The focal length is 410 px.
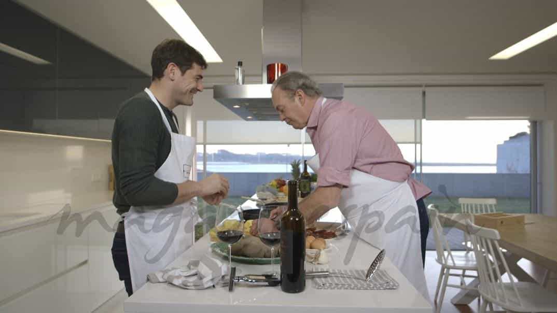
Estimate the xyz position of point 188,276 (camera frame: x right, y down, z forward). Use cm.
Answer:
(-24, 32, 109)

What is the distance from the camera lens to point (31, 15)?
2922 millimetres

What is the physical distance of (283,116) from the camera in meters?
1.90

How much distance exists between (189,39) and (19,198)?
2.05m

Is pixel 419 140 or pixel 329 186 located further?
pixel 419 140

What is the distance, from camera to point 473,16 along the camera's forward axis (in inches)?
129

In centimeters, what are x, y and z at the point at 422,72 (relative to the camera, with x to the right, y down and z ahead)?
(187, -109, 535)

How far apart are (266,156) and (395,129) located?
6.08ft

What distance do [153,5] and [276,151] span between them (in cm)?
317

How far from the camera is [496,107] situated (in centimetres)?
543

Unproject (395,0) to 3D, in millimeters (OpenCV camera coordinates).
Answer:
(847, -1128, 2977)

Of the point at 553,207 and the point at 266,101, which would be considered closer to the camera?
the point at 266,101

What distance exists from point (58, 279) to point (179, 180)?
1820mm

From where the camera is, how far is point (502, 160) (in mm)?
5824

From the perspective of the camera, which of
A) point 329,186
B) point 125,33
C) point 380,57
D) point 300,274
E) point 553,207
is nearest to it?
point 300,274

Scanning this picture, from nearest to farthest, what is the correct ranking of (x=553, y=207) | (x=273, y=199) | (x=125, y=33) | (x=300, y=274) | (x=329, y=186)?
(x=300, y=274) < (x=329, y=186) < (x=273, y=199) < (x=125, y=33) < (x=553, y=207)

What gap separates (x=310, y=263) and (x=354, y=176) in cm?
51

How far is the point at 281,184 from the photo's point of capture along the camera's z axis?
3.69 meters

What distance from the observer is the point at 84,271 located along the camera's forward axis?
3.15 meters

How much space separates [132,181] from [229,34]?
2.71 metres

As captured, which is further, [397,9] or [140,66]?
[140,66]

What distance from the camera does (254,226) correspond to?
1305 mm

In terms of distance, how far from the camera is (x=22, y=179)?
3.45 metres
